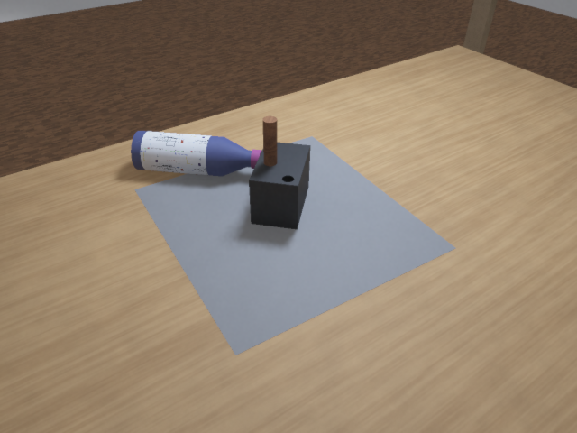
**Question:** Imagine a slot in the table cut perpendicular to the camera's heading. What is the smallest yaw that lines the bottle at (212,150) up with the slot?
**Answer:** 7 deg

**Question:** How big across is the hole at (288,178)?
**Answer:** 0.016 m

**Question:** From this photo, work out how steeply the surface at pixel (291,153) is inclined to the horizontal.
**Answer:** 0 deg

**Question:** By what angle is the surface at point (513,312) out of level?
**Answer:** 0 deg

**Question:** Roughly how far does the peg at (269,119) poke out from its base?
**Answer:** 0.065 m

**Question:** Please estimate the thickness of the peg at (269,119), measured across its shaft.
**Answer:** 0.019 m

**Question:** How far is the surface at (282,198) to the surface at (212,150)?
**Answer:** 0.157 m

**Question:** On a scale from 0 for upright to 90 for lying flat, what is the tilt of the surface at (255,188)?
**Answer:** 0 deg

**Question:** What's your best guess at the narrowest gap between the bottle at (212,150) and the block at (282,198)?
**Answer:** 0.012 m

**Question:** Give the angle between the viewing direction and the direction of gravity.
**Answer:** 51 deg

